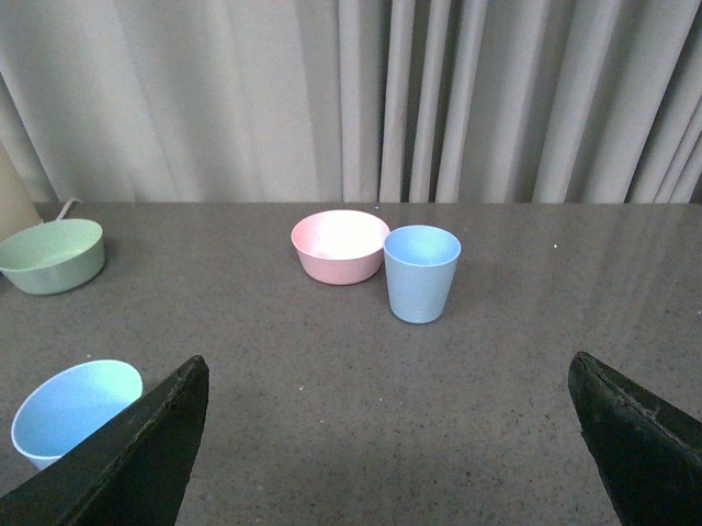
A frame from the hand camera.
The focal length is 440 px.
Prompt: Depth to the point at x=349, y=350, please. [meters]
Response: 0.43m

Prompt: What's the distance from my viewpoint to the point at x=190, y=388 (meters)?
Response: 0.09m

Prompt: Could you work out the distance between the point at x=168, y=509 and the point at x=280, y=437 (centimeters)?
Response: 28cm

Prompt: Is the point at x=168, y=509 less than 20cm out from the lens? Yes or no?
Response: Yes

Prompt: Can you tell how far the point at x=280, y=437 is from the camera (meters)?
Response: 0.35m

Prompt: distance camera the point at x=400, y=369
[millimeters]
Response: 409mm

